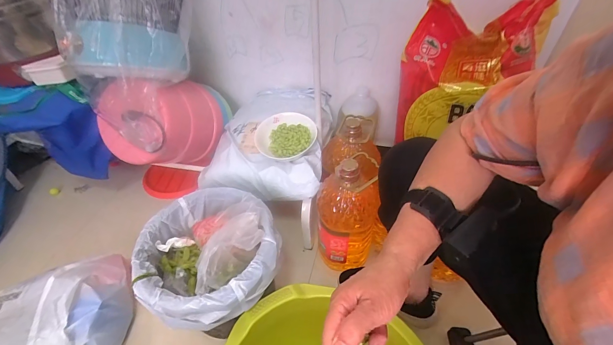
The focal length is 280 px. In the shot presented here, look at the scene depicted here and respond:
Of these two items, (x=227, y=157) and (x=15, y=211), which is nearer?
(x=227, y=157)

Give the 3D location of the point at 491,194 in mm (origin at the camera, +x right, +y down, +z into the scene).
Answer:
(234, 28, 361)

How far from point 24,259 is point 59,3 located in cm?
89.1

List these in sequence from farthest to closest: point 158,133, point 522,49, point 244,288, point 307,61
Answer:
point 307,61 > point 158,133 > point 522,49 > point 244,288

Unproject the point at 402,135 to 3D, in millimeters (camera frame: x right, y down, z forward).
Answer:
(279, -108, 824)

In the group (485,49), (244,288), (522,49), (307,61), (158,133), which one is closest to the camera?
(244,288)

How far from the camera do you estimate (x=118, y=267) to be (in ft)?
2.544

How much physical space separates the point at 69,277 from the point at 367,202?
2.354 feet

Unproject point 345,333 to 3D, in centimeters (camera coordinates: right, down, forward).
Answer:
(3.4, 14.4, 25.3)

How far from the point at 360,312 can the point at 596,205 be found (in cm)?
20.0

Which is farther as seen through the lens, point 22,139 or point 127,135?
point 22,139

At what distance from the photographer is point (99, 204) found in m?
1.151

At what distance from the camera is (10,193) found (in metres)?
1.123

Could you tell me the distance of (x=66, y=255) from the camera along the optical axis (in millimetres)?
1064

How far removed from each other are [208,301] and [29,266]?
3.171 feet

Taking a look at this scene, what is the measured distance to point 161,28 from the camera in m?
0.730

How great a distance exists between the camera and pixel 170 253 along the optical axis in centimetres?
65.9

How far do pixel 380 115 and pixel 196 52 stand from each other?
71.7 centimetres

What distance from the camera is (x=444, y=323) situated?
70.0 cm

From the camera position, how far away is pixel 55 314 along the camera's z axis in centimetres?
61.5

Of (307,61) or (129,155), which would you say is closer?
(129,155)

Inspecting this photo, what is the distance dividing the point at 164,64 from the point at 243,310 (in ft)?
2.101

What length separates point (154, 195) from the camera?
1107mm
